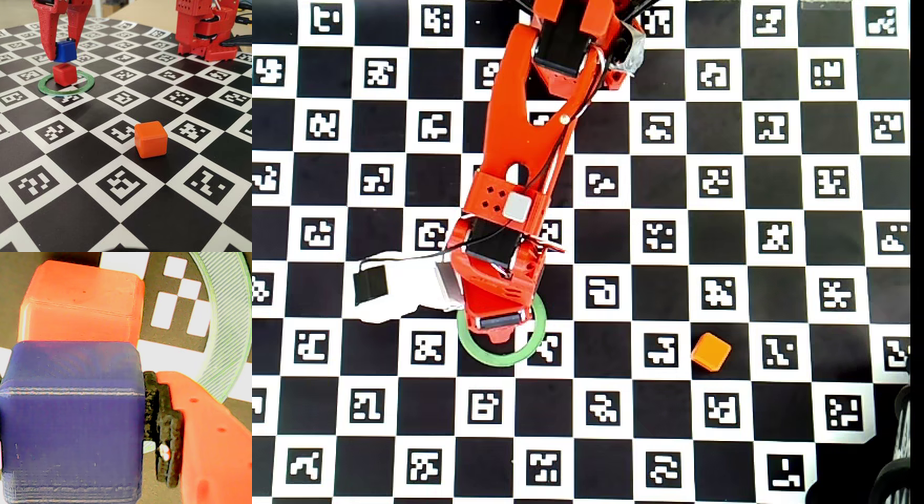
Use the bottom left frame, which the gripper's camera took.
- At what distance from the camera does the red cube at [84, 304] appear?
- The depth is 5.8 in.
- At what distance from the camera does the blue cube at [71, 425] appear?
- The depth is 3.9 in.
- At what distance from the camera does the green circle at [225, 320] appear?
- The depth is 7.0 in.
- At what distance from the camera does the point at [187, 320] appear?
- The depth is 7.2 in.
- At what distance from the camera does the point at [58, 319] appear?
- The depth is 5.8 in.
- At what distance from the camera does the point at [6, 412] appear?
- The depth is 3.8 in.
